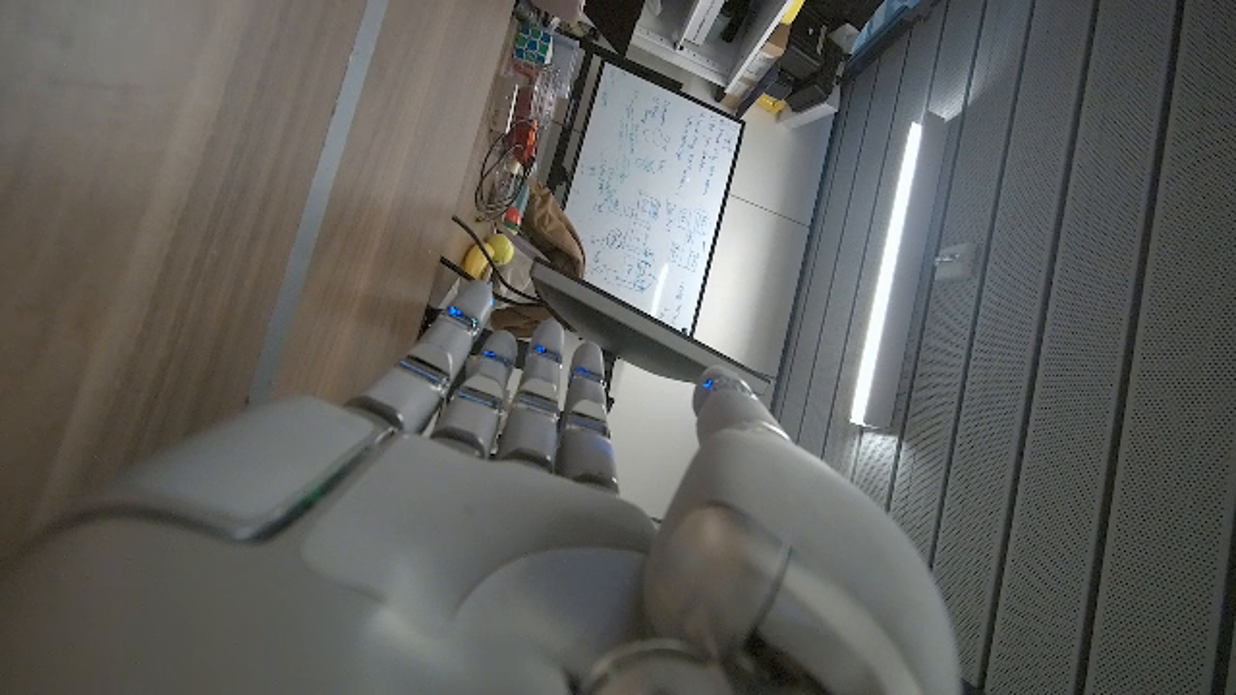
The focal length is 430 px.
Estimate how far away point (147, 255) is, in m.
0.134
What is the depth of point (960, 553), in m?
1.323
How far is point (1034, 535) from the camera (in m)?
1.163
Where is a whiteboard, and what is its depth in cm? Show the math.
Pixel: (647, 194)
Endpoints: (572, 179), (721, 218)
Span in pixels = √((721 − 572)² + (218 − 179)²) = 154 px
Real span ≈ 75.2 cm
Distance from the camera = focal length × real span / span in pixels = 430 × 75.2 / 154 = 210.0 cm
